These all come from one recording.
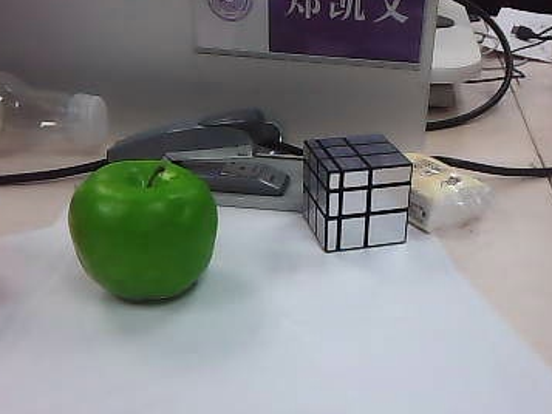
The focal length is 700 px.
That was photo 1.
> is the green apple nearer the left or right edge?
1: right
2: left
2
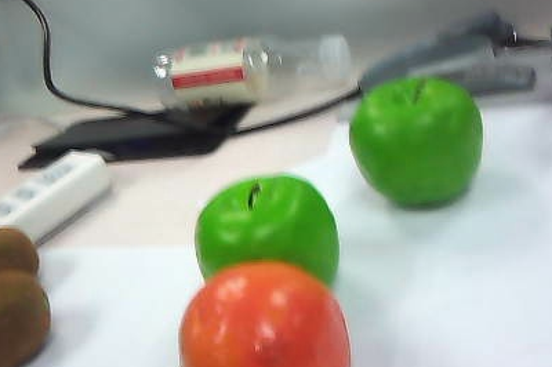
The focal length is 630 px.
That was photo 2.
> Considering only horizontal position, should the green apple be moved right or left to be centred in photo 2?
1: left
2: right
1
